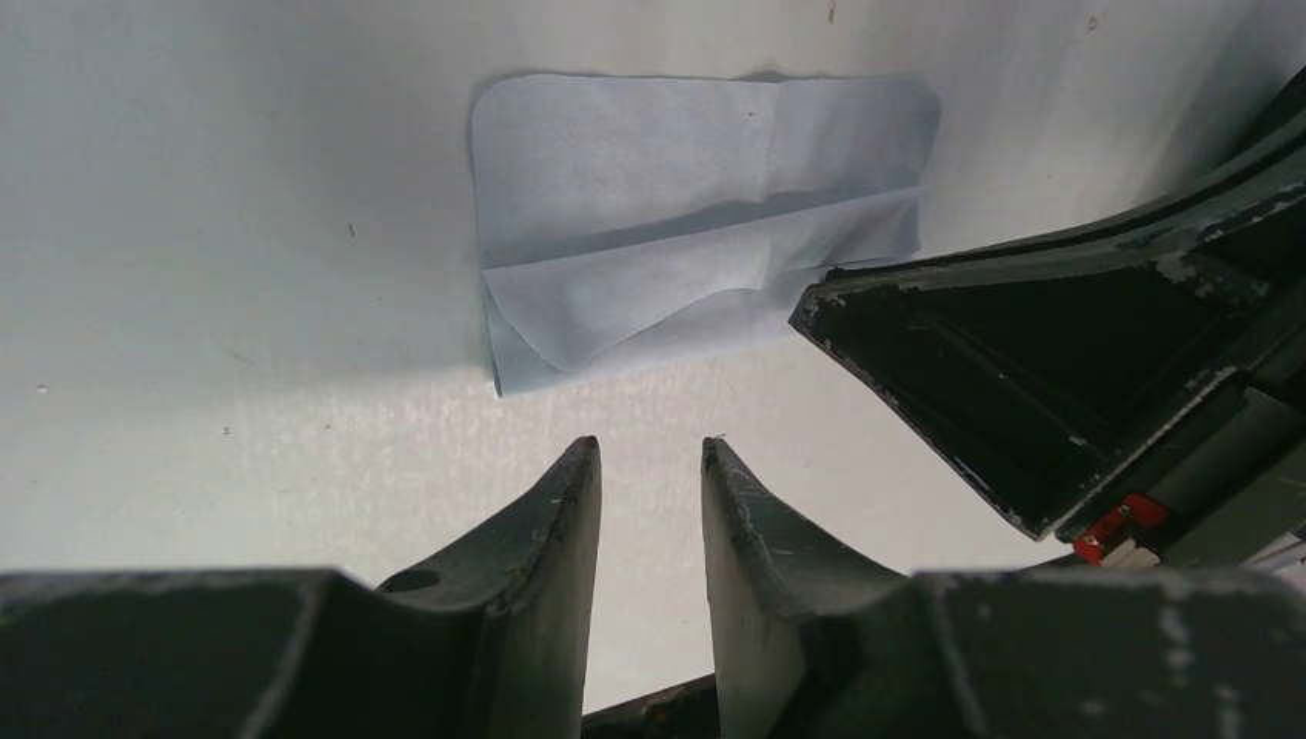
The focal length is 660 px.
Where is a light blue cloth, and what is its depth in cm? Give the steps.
Pixel: (683, 193)
Edge pixels: (701, 81), (722, 351)
Size in the image = √((722 - 701)² + (351 - 81)²) = 271 px
True size ≈ 7.3 cm
Depth = focal length · true size / size in the image = 660 · 7.3 / 271 = 17.8 cm
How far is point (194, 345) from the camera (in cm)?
13.3
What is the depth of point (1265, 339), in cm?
11.6
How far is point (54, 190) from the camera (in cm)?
11.3
